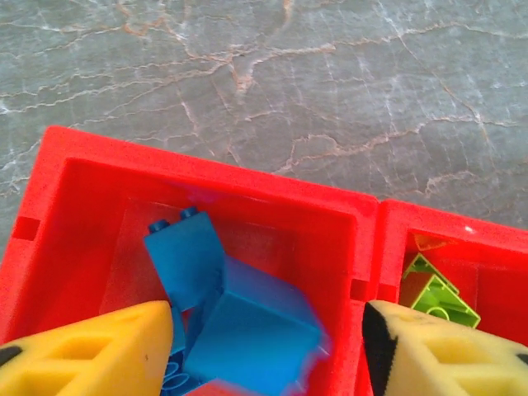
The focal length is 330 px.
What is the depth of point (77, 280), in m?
0.13
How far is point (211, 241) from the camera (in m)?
0.15
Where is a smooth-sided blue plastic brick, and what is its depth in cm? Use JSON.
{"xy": [186, 251], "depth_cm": 14.8}
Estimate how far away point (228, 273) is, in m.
0.13
